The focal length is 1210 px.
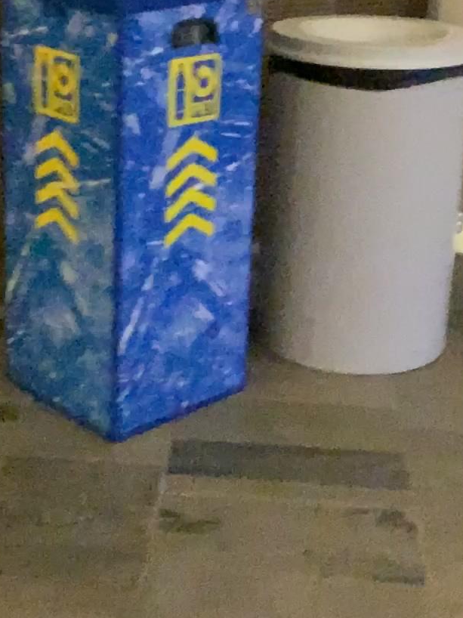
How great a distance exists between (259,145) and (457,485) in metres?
0.99

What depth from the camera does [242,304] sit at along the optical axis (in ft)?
8.36

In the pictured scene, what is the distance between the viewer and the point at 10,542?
2047mm

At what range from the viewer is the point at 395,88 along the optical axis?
2.46m

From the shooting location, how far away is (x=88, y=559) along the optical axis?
6.62ft

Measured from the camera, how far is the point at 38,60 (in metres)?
2.26

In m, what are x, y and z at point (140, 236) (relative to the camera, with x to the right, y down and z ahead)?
(-0.17, -0.14, 2.23)

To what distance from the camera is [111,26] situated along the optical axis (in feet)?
6.79

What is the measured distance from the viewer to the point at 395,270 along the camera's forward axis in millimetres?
2599

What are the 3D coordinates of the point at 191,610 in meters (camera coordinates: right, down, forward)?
(-0.06, 0.46, 1.91)

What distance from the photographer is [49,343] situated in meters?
2.45

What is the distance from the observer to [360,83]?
8.14ft

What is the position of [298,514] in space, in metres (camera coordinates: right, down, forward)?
(0.12, 0.36, 2.18)
